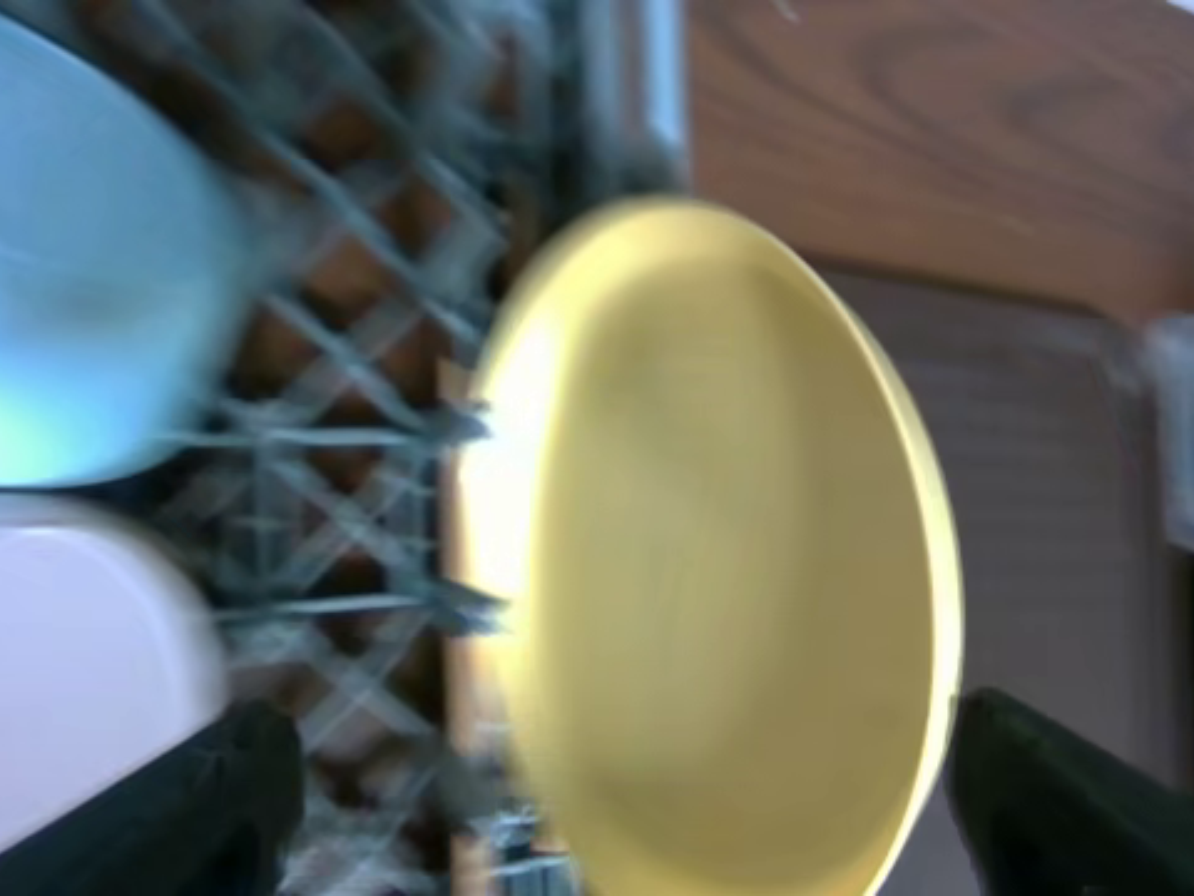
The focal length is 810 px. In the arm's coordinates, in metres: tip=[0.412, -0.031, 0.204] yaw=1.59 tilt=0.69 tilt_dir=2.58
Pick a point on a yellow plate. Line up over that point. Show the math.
Yellow plate: pixel (705, 518)
Spot straight below the gripper: (369, 600)
Offset right in the picture ~ 0.075 m
Offset up in the picture ~ 0.028 m
Picture right, in the arm's axes = (cos(yaw), sin(yaw)) = (cos(1.59), sin(1.59)) = (-0.019, 1.000)
Picture up, in the arm's axes = (-sin(yaw), cos(yaw)) = (-1.000, -0.019)
Move = offset right * picture right + offset up * picture up = 0.075 * (-0.019, 1.000) + 0.028 * (-1.000, -0.019) = (-0.029, 0.074) m
Goal = tip + move = (0.412, -0.031) + (-0.029, 0.074) = (0.383, 0.043) m
Length of the move = sqrt((-0.029)**2 + 0.074**2) = 0.079 m
Lined up to begin with (within 0.02 m)? 0.079 >= 0.02, so no
